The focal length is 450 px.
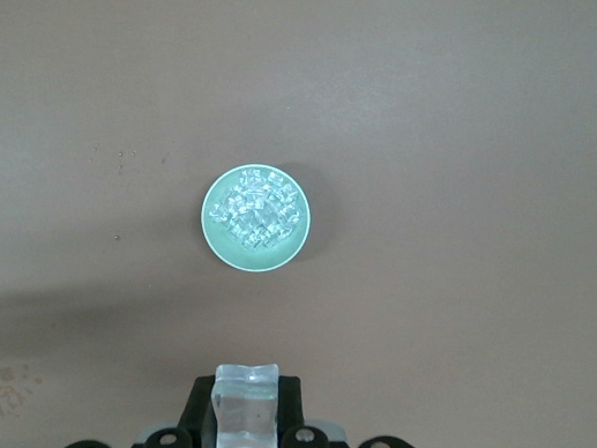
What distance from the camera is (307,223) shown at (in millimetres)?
553

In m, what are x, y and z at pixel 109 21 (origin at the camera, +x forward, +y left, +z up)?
(0.554, 0.238, 0.255)

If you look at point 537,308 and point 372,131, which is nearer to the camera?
point 372,131

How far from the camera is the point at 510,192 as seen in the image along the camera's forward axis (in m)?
0.60

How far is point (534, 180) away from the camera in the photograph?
0.60m

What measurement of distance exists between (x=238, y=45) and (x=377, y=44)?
0.17 meters

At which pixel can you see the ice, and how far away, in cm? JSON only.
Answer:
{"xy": [258, 214], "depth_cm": 57.1}

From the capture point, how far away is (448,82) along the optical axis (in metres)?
0.57

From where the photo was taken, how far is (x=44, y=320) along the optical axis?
2.037ft

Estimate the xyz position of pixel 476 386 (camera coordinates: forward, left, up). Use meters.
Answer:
(0.647, -0.256, -0.234)

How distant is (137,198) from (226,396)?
50.2 centimetres

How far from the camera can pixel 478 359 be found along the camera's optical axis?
0.64 m

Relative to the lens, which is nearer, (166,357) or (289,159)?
(289,159)

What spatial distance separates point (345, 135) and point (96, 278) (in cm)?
39.5

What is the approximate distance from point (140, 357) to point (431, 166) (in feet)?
1.59

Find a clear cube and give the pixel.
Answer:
(245, 408)

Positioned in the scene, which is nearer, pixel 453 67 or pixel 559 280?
pixel 453 67

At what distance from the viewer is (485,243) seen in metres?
0.61

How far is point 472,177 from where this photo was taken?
596 mm
